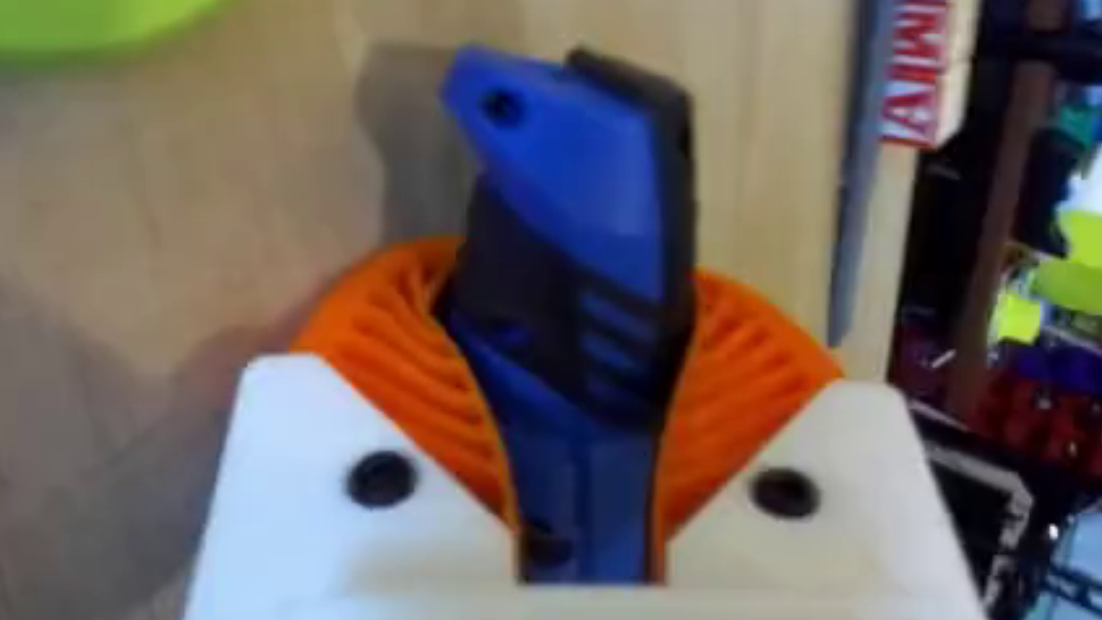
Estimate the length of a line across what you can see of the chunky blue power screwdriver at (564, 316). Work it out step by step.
True span ~ 4.6 cm
Endpoints: (441, 316), (691, 316)
Span in pixels = 691 - 441 = 250 px
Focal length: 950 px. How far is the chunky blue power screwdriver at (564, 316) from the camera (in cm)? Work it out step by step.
Distance from the camera = focal length * true span / span in pixels = 950 * 4.6 / 250 = 17.5 cm
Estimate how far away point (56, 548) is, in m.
0.146
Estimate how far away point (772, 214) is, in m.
0.335
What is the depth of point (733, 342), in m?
0.162
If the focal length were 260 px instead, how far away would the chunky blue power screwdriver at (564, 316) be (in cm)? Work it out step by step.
Distance from the camera = focal length * true span / span in pixels = 260 * 4.6 / 250 = 4.8 cm
